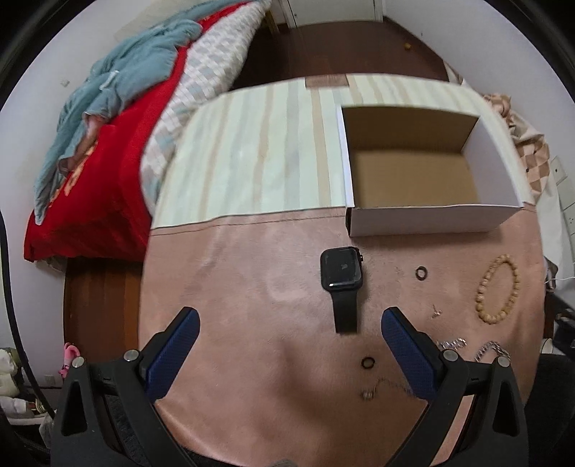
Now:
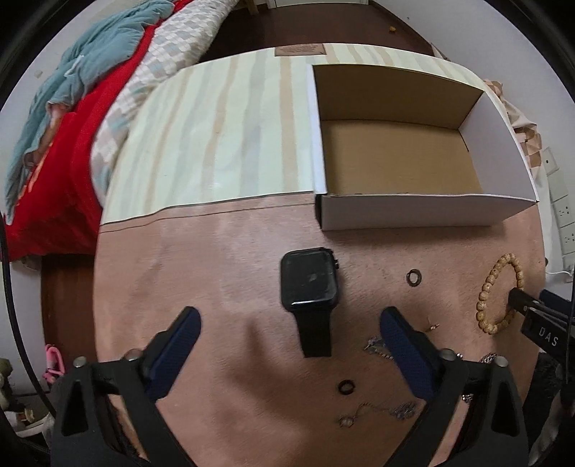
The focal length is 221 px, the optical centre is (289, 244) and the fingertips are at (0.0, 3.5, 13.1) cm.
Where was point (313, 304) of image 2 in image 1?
[345, 285]
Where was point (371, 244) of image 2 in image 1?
[387, 246]
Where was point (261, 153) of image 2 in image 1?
[301, 175]
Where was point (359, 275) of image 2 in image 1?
[378, 270]
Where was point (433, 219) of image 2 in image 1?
[436, 226]
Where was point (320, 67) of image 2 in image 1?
[347, 109]
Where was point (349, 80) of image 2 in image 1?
[372, 118]
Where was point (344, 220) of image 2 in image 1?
[367, 228]
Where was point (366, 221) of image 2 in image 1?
[383, 229]
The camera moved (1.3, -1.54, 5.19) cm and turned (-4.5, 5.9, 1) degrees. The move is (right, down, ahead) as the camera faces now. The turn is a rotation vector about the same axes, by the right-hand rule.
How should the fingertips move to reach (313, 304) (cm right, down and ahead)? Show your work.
Same point in image 1: (345, 285)
Lens distortion: small
Without the rotation = (345, 285) rotated by (4.5, -5.9, -1) degrees = (321, 266)
Shift in y = 266 - 304 = -38 px
Pixels from centre = 266 - 244 = 22 px
Depth = (focal length · move down - pixels from centre · move ahead) / shift = (221 · (-1.54) - 22 · 5.19) / (-38) = (-340.34 - 114.18) / (-38) = -454.52 / (-38) = 12.0 cm
Right of the camera = (x - centre x) · depth / focal length = (313 - 289) · 12.0 / 221 = 1.3 cm
Down from the camera = (y - centre y) · depth / focal length = (304 - 244) · 12.0 / 221 = 3.3 cm
Offset = (right, down, depth) - fingertips = (1.3, 3.3, 12.0) - (0.0, 3.5, 13.1) = (1.3, -0.2, -1.1) cm
Between the fingers? yes
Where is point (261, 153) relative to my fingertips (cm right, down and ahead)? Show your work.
Same point in image 1: (301, 175)
Lens distortion: too large to triangulate
Depth ≈ 19.8 cm
Right of the camera ≈ -2.6 cm
Down from the camera ≈ -8.6 cm
Offset = (right, down, depth) - fingertips = (-2.6, -8.6, 19.8) - (0.0, 3.5, 13.1) = (-2.6, -12.1, 6.7) cm
Between the fingers? no
